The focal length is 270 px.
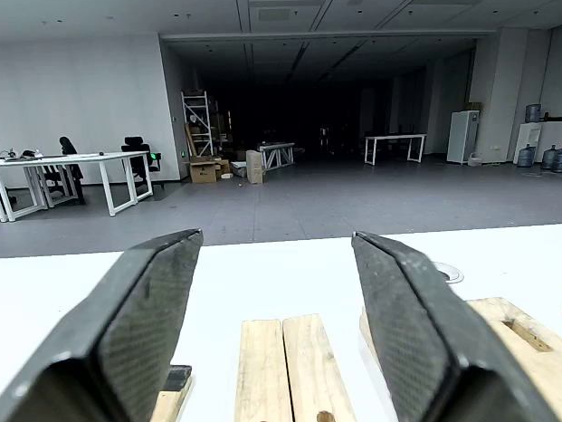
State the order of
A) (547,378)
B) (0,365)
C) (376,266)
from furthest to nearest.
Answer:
1. (0,365)
2. (547,378)
3. (376,266)

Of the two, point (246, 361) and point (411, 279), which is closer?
point (411, 279)

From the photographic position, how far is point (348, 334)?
25.5 centimetres

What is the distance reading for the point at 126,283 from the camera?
2.37 inches

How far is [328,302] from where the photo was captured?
30.6cm

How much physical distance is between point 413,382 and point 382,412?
169 mm

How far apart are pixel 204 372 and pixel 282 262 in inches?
7.81

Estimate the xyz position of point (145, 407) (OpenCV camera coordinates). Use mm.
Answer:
(-31, 45, 61)

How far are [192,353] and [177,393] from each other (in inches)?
2.08

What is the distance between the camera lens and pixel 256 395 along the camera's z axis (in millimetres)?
172

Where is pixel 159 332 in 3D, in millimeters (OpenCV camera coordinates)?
(-31, 31, 68)

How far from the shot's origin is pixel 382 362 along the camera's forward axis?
2.85 inches

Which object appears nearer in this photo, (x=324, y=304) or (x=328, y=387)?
(x=328, y=387)

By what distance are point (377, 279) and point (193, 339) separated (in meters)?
0.24

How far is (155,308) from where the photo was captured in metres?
0.07

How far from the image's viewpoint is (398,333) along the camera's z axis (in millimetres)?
63

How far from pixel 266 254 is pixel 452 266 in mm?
264

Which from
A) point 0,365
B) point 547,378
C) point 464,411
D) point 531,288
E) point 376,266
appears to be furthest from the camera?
point 531,288

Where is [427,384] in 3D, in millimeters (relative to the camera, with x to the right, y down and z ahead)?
(28, 33, 50)

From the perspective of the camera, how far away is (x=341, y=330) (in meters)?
0.26

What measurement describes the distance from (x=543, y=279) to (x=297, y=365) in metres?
0.34

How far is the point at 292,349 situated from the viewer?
0.21 metres

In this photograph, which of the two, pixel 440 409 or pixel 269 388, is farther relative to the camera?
pixel 269 388
